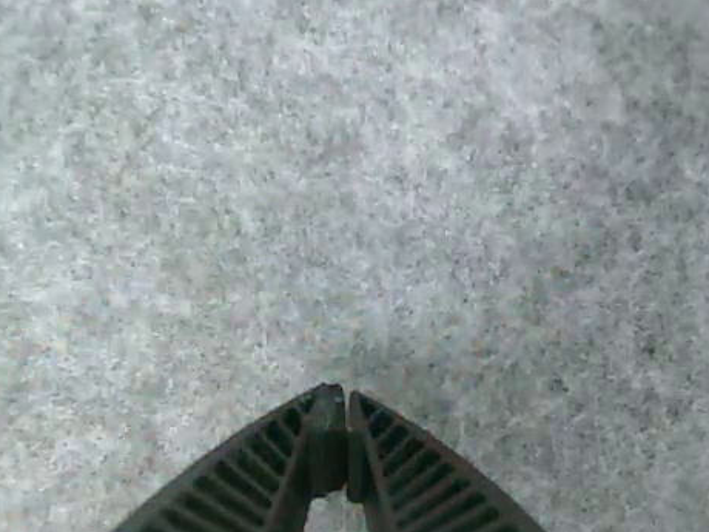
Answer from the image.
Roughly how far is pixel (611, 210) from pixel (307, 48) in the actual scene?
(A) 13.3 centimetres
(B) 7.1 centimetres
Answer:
(B)
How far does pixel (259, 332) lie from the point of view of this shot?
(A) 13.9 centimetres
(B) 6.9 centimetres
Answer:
(A)
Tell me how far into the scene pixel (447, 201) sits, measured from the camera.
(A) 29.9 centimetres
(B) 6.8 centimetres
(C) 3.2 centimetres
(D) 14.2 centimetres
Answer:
(D)
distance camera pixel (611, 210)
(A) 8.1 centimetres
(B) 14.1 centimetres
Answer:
(B)
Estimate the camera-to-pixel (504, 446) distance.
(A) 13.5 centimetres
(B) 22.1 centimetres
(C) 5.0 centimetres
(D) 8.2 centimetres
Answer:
(A)
